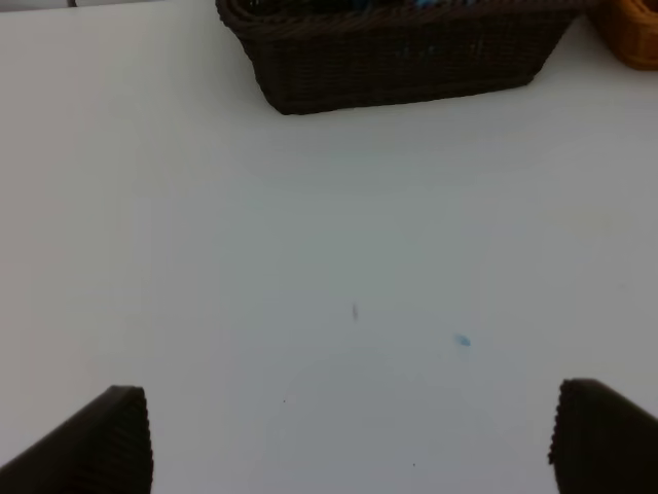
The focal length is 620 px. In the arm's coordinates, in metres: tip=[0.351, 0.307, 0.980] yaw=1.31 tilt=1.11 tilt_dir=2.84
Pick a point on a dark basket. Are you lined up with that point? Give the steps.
Dark basket: at (401, 62)
Spot straight below the gripper: below the picture
Gap right in the picture ≈ 0.068 m
Gap up in the picture ≈ 0.393 m
Picture right, in the arm's axes = (cos(yaw), sin(yaw)) = (cos(1.31), sin(1.31)) = (0.258, 0.966)
Picture up, in the arm's axes = (-sin(yaw), cos(yaw)) = (-0.966, 0.258)
Move = gap right · picture right + gap up · picture up = 0.068 · (0.258, 0.966) + 0.393 · (-0.966, 0.258) = (-0.362, 0.167) m
Target = tip + move = (0.351, 0.307) + (-0.362, 0.167) = (-0.011, 0.474) m
Distance to move = √((-0.362)² + 0.167²) = 0.399 m
Lined up (within 0.02 m)? 0.399 ≥ 0.02, so no
